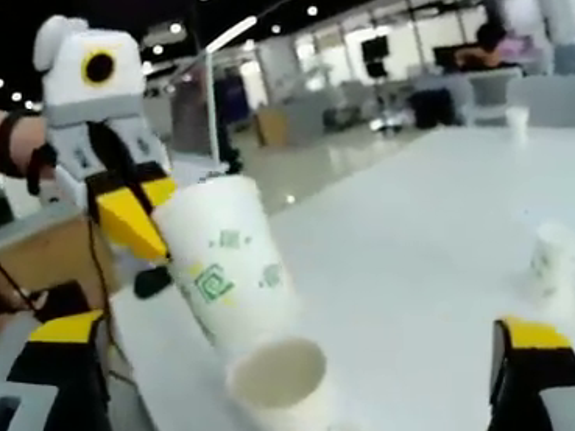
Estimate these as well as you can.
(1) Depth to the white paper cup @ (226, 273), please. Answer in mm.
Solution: About 154 mm.
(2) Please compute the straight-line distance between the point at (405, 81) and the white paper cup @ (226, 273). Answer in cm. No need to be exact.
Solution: About 526 cm.
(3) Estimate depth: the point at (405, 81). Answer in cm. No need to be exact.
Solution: About 461 cm.
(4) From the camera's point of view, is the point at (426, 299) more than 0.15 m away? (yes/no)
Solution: Yes.
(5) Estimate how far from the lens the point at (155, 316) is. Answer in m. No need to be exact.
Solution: About 0.49 m.
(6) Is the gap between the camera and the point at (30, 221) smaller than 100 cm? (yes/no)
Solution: No.
